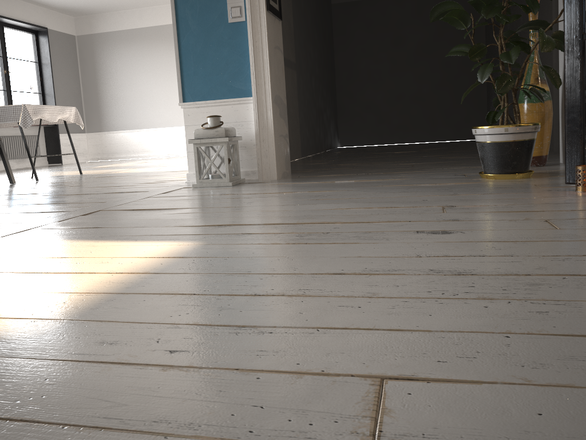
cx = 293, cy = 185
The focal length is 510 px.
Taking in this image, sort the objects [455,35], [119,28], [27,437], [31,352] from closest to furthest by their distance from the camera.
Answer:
[27,437] < [31,352] < [455,35] < [119,28]

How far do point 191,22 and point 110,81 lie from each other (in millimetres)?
7552

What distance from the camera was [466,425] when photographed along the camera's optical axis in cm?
55

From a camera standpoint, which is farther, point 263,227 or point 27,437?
point 263,227

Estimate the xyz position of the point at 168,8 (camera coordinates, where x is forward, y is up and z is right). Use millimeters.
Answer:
(10019, 3488, -2463)

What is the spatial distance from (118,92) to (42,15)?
6.36ft

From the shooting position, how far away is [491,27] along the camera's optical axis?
8.02m

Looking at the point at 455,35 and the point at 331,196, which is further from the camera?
the point at 455,35

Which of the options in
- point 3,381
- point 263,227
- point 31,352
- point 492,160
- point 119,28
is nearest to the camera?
point 3,381

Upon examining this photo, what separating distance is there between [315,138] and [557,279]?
6327 mm

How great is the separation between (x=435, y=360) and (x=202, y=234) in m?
1.16

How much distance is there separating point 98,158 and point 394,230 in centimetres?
1020

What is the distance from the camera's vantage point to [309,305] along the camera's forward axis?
0.96 metres

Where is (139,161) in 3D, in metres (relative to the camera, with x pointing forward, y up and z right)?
(8.70, 0.40, -2.63)

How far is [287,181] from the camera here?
135 inches

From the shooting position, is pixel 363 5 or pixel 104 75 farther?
pixel 104 75

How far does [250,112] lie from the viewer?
11.9ft

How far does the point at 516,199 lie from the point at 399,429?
5.63 ft

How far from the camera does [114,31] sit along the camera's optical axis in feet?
33.9

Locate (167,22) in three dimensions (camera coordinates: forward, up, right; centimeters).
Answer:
(1006, 324, -250)

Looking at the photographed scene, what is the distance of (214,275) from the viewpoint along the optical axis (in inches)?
47.4

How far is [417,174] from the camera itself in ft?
11.0

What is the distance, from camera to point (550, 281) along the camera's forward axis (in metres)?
1.01
